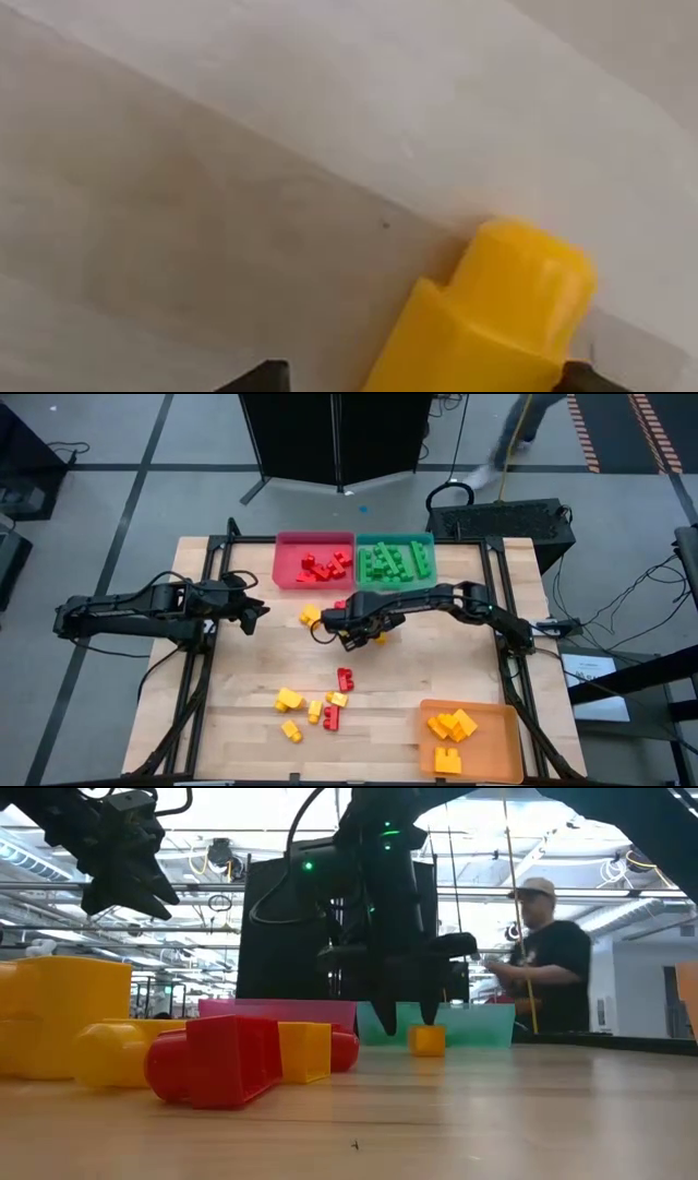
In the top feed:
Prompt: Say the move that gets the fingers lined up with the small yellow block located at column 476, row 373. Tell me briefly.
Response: Jog 1.0 cm to the right and 0.0 cm up.

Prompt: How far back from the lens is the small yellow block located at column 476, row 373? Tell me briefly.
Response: 11.1 cm.

